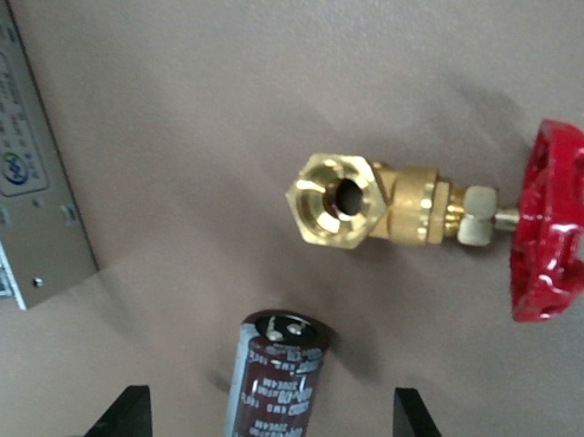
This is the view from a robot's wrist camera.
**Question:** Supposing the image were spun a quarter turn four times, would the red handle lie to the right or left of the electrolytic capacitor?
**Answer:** Right

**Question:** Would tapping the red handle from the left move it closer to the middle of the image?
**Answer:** No

